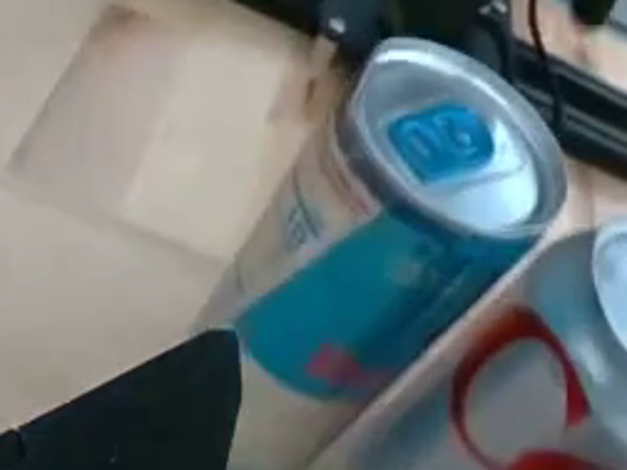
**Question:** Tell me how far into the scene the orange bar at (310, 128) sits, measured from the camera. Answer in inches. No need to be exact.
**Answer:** I'd need a view that shows the orange bar, and this one doesn't.

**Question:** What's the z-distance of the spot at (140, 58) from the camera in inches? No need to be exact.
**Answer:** 16 inches

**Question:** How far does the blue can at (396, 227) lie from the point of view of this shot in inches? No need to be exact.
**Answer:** 6 inches

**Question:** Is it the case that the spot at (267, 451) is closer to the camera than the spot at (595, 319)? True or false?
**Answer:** false

